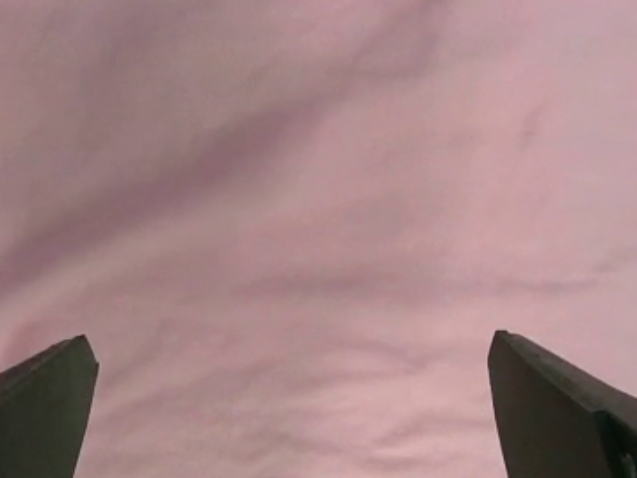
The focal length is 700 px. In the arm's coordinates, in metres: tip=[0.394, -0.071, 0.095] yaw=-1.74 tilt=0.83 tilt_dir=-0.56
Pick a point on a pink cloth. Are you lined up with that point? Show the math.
Pink cloth: pixel (283, 118)
Spot straight below the gripper: (197, 297)
Offset right in the picture ≈ 0.029 m
Offset up in the picture ≈ 0.057 m
Picture right, in the arm's axes = (cos(yaw), sin(yaw)) = (cos(-1.74), sin(-1.74)) = (-0.168, -0.986)
Picture up, in the arm's axes = (-sin(yaw), cos(yaw)) = (0.986, -0.168)
Move = offset right * picture right + offset up * picture up = 0.029 * (-0.168, -0.986) + 0.057 * (0.986, -0.168) = (0.051, -0.038) m
New position = tip + move = (0.394, -0.071) + (0.051, -0.038) = (0.445, -0.109) m
Length of the move = sqrt(0.051^2 + (-0.038)^2) = 0.064 m
Lined up (within 0.02 m)? 0.064 >= 0.02, so no
